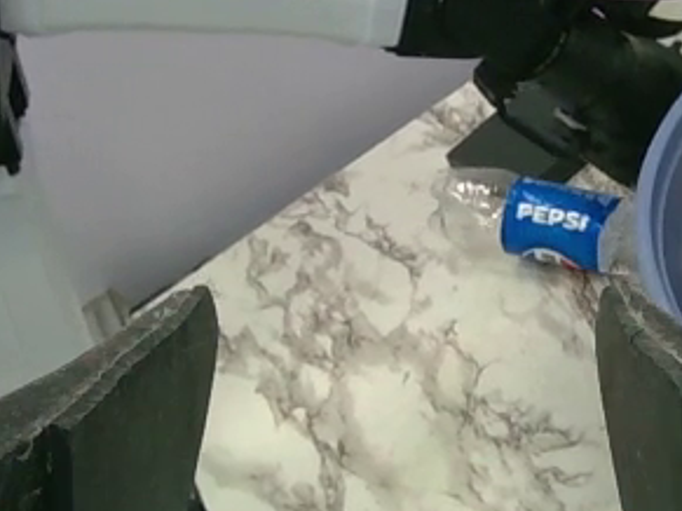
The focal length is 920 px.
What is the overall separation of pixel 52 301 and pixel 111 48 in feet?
1.139

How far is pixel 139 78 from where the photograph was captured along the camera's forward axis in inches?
31.66

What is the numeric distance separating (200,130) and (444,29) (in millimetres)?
450

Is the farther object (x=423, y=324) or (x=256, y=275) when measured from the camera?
(x=256, y=275)

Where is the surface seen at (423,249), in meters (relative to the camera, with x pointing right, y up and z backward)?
(0.069, 0.005, -0.755)

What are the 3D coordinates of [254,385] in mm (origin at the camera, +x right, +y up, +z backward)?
(-65, -100, -735)

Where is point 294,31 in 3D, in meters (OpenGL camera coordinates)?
(-0.021, 0.105, -0.429)

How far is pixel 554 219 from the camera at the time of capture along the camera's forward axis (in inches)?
25.06

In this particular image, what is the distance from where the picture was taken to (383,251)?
0.775 meters

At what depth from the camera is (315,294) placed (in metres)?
0.777

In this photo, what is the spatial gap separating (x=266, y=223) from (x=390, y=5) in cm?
46.3

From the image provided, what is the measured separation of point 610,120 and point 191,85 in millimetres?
432

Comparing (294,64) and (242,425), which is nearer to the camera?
(242,425)

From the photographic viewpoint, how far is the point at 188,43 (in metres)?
0.806

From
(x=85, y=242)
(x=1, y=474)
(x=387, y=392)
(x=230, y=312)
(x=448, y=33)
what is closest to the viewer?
(x=1, y=474)

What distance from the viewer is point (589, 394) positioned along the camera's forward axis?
0.589 metres

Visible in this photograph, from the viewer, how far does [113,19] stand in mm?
403

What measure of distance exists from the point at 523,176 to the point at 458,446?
7.92 inches

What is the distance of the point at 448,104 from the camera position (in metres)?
0.880

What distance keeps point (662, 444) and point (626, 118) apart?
0.436 metres

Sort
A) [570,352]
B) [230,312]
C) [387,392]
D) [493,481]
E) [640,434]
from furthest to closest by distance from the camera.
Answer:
[230,312]
[387,392]
[570,352]
[493,481]
[640,434]

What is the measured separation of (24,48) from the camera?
754 mm
